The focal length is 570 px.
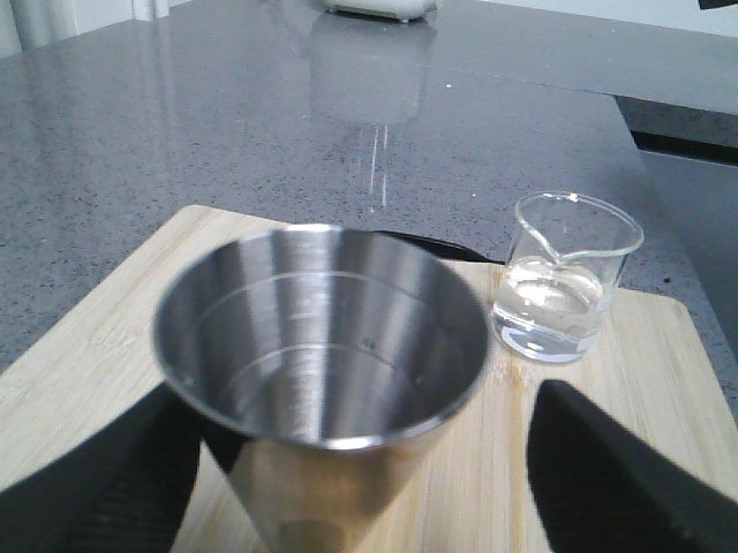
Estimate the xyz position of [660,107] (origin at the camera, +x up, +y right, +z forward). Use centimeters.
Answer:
(17.7, 35.3, 69.7)

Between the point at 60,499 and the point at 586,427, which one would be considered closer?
the point at 60,499

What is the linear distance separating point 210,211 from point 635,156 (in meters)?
0.399

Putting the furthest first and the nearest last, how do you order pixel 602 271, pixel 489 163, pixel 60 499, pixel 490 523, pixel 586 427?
pixel 489 163, pixel 602 271, pixel 490 523, pixel 586 427, pixel 60 499

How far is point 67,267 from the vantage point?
303mm

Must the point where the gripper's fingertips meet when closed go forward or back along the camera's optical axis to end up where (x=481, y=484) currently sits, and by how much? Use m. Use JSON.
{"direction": "forward", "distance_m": 0.084}

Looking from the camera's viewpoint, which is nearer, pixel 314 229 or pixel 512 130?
pixel 314 229

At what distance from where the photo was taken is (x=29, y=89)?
0.515 m

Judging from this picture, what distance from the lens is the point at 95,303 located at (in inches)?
10.01

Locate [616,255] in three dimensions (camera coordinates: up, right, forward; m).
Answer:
(-0.001, 0.093, 0.216)

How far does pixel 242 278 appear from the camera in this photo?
104 mm

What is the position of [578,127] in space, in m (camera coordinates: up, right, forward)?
(0.129, 0.213, 0.585)

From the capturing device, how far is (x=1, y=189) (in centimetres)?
36.3

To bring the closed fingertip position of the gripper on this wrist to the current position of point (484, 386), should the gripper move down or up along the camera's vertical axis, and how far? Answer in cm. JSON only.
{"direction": "down", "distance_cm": 2.3}

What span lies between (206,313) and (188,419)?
1.9cm

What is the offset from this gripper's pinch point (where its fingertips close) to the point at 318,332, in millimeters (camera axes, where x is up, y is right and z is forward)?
(17, -10, 1)

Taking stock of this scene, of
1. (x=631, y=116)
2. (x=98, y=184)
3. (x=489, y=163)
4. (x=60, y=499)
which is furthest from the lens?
(x=631, y=116)

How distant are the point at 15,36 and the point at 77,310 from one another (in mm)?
488

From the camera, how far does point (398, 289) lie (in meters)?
0.109

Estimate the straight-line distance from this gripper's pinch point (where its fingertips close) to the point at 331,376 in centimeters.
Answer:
1.1

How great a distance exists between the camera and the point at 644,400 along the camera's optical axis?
23.8 centimetres

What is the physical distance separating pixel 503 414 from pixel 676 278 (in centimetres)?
19.3

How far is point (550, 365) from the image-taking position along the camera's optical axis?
0.832ft

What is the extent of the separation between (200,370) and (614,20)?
131.7cm

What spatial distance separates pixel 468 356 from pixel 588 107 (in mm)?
622

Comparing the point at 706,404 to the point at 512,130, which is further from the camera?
the point at 512,130

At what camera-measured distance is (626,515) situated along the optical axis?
0.258ft
